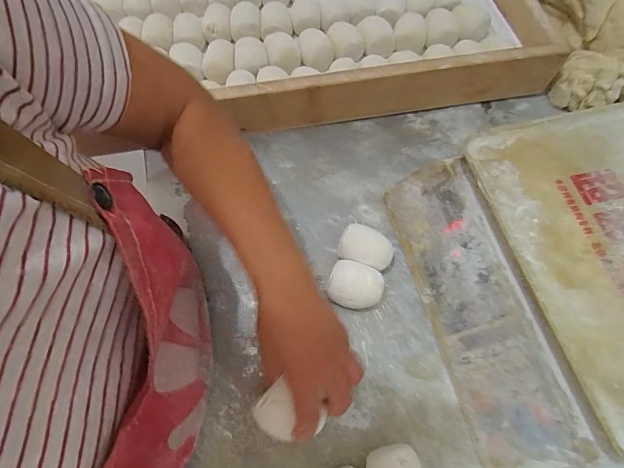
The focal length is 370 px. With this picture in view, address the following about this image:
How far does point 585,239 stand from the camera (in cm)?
36.7

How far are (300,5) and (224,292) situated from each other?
493 millimetres

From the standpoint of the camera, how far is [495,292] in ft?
1.246

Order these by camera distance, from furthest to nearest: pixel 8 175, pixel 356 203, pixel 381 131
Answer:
pixel 381 131 > pixel 356 203 > pixel 8 175

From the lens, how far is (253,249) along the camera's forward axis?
329 millimetres

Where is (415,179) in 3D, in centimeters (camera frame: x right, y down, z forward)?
(12.9, -6.8, 46.0)

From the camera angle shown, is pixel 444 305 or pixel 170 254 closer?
pixel 170 254

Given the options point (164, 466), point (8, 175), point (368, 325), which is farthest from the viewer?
point (368, 325)

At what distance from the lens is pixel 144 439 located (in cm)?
29.6

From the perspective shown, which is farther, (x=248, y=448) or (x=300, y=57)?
(x=300, y=57)

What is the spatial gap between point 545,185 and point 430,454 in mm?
305

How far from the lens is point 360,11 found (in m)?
0.600

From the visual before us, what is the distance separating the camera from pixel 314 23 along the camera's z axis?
1.966 ft

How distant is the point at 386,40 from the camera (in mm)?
569

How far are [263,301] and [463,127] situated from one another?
1.348ft

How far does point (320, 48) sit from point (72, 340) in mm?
502

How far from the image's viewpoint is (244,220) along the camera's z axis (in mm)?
326

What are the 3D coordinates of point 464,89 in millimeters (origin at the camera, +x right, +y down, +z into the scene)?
(222, -210, 536)

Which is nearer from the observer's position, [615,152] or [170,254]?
[170,254]

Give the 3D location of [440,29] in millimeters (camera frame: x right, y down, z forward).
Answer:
(203, -323, 584)

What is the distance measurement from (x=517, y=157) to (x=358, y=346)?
27.4 centimetres

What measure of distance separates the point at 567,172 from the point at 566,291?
13.8cm

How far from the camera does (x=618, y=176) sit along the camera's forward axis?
0.397 m
